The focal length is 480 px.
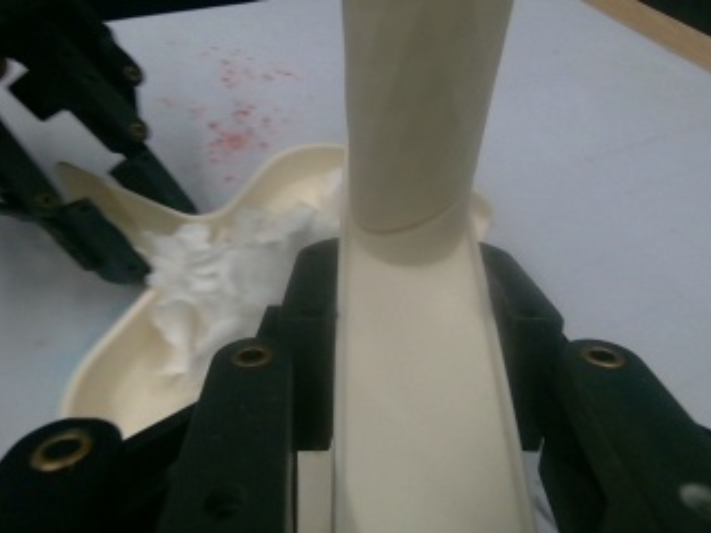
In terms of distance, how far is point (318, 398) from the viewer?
0.254 feet

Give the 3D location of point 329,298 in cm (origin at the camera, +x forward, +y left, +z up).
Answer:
(8.5, 0.4, -0.6)

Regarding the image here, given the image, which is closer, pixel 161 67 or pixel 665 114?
pixel 665 114

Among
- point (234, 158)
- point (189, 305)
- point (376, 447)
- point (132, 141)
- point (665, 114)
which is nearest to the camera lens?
point (376, 447)

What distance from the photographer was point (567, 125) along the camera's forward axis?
28.6 centimetres

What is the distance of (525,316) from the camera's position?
0.080 m

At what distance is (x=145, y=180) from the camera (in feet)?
0.650

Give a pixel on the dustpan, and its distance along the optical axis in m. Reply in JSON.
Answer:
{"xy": [256, 189], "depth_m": 0.219}

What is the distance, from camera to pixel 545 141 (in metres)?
0.275

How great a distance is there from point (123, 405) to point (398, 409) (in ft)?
0.410

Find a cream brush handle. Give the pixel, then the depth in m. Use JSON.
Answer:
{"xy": [414, 134], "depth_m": 0.080}

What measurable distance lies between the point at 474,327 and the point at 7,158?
0.154 m

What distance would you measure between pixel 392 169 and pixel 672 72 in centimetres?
34.6

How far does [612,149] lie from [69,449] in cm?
29.3

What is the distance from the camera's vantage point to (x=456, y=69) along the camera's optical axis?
0.072 meters

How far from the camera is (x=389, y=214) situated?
3.71 inches

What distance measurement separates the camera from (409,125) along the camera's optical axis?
79mm

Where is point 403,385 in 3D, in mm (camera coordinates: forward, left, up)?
(77, -8, -19)

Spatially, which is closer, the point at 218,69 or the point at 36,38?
the point at 36,38
